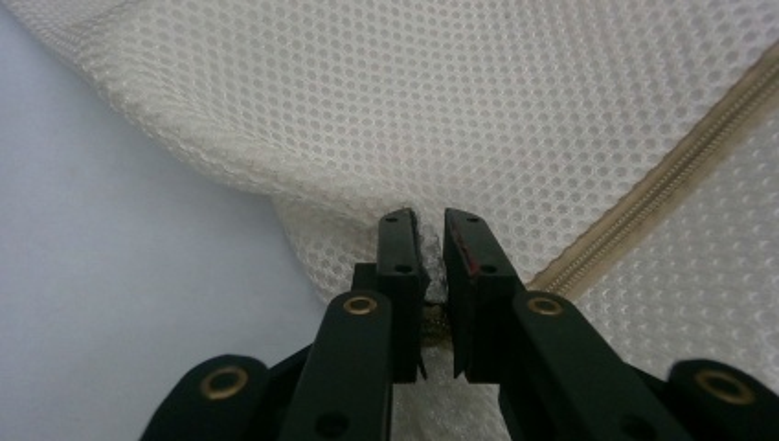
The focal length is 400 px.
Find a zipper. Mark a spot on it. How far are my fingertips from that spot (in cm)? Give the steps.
Where the fingertips would meet: pixel (423, 247), depth ≈ 11.4 cm
Zipper: pixel (662, 188), depth ≈ 15.6 cm
Ahead = object depth - fingertip depth = 15.6 - 11.4 = 4.2 cm
Right of the fingertips ≈ 9.8 cm
Down from the fingertips ≈ -2.0 cm
Straight-line distance = √(ahead² + right² + down²) = √(4.2² + 9.8² + (-2.0)²) = 10.8 cm
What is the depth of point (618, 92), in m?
0.168
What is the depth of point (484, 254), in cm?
8.7
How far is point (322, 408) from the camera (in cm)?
5.1
